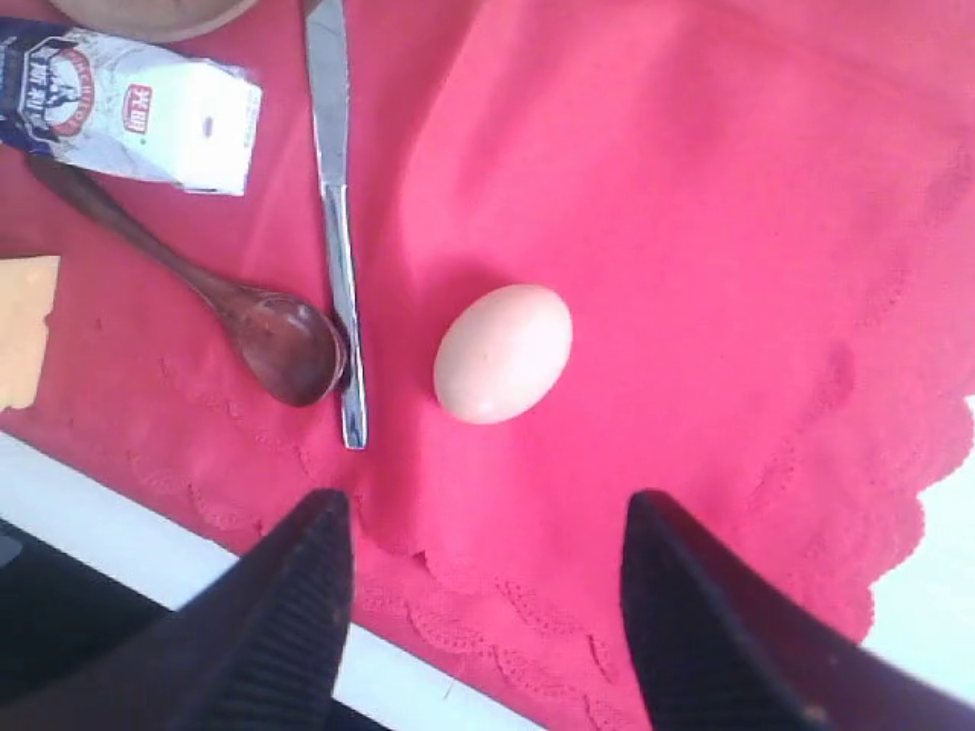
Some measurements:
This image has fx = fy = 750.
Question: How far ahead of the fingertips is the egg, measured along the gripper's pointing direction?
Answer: 5.3 inches

